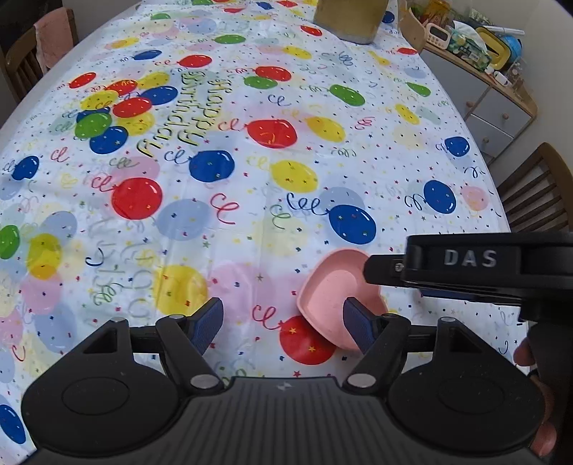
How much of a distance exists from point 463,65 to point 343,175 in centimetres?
68.2

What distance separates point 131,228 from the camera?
19.2 centimetres

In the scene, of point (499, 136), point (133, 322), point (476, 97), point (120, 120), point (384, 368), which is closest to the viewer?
point (384, 368)

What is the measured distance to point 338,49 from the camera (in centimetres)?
37.7

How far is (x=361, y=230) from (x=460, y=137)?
0.26 metres

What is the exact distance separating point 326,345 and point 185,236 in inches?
5.26

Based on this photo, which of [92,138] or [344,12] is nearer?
[92,138]

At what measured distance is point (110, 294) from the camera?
0.17 metres

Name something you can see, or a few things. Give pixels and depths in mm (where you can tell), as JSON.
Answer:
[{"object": "balloon-print tablecloth", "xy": [250, 178], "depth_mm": 230}, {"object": "cluttered cabinet", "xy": [501, 107]}, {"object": "wooden chair", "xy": [537, 189]}, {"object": "pink heart-shaped bowl", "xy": [332, 286], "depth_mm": 201}, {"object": "pink cloth", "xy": [47, 47]}, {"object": "gold thermos jug", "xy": [351, 18], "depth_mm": 377}]

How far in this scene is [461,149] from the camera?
12.31 inches

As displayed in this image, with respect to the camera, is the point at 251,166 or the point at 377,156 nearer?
the point at 251,166

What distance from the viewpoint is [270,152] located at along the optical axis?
9.72 inches

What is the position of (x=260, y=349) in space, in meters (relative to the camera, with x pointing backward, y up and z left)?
(-0.173, -0.076, 0.015)

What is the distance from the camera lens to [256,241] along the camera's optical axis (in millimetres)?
207

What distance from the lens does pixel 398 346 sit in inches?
2.98

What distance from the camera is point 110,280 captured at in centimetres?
17.2

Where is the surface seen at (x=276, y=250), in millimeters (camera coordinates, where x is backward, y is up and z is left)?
(-207, -9, 5)

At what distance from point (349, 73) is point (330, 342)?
0.38 m
